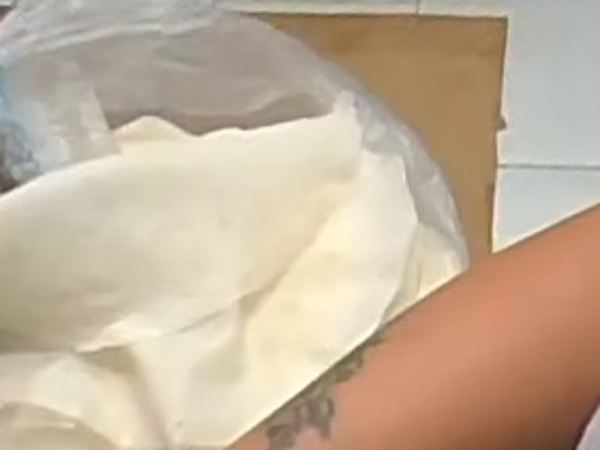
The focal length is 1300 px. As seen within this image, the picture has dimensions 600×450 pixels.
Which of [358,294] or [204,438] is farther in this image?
[358,294]

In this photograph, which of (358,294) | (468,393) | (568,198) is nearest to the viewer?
(468,393)

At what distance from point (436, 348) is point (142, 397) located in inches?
8.31

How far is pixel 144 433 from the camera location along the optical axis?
1.750 feet

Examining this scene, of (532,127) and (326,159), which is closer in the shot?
(326,159)

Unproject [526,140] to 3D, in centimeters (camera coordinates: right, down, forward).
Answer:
(31.7, -11.9, 181.5)

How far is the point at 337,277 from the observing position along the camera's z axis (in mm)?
557

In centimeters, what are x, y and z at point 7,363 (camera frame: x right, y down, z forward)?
(-12.2, 5.8, 55.5)

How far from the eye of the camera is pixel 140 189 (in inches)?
21.84

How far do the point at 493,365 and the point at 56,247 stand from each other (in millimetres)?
247

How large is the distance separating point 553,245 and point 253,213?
198 millimetres

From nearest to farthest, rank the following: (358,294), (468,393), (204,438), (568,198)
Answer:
(468,393) < (204,438) < (358,294) < (568,198)

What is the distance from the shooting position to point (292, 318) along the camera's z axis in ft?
1.766

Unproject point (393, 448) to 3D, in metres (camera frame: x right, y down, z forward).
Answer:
(0.024, 0.058, 0.337)

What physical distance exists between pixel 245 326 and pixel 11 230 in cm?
10.2

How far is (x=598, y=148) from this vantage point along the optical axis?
2044 mm

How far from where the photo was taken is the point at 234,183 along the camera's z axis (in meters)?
0.570

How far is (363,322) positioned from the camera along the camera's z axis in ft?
1.782

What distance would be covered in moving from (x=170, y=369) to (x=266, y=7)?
4.941ft

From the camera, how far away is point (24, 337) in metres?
0.551

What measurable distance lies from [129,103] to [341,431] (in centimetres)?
36.0

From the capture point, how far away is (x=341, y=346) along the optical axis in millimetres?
532

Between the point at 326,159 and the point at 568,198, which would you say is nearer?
the point at 326,159
